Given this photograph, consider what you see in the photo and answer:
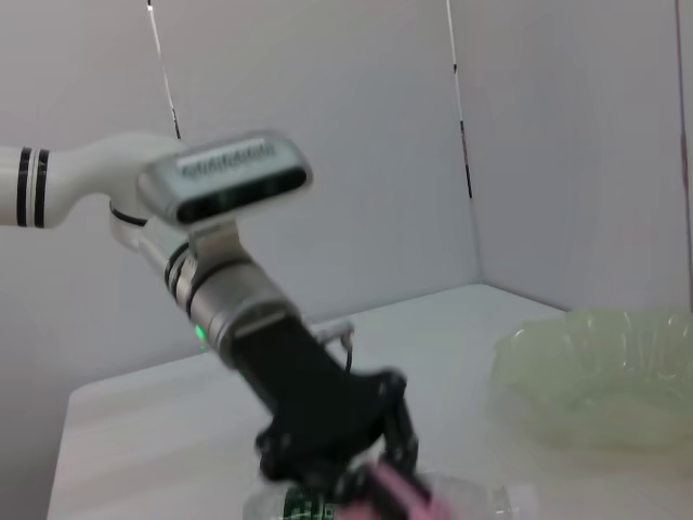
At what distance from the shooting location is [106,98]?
76.6 cm

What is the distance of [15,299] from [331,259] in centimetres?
39.2

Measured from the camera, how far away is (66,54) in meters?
0.743

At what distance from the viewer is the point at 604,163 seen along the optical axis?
0.689 meters

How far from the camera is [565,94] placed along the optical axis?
71.7 centimetres

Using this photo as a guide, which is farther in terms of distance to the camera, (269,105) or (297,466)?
(269,105)

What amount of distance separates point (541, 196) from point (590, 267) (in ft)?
0.348

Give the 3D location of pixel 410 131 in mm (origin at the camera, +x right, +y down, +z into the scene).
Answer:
(79, -179, 903)

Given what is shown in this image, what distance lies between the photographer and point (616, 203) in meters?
0.687

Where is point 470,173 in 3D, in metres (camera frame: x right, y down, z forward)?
(0.167, -0.125, 0.940)

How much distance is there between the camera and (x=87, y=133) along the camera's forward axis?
766mm

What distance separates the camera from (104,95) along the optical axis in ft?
2.508

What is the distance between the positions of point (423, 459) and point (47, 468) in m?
0.542

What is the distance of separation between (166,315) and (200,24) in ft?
1.192

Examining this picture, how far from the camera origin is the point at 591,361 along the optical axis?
0.606 m

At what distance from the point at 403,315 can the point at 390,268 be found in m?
0.074

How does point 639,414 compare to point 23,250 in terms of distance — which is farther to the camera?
point 23,250

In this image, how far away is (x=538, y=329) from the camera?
619 mm

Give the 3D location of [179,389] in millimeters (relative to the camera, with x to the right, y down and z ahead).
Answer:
(-201, 148, 759)

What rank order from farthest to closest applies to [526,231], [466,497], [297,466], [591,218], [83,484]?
1. [526,231]
2. [591,218]
3. [83,484]
4. [466,497]
5. [297,466]

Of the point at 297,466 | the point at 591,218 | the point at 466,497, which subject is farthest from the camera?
the point at 591,218

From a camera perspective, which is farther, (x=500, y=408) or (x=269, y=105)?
(x=269, y=105)

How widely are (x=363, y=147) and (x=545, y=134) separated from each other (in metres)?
0.241
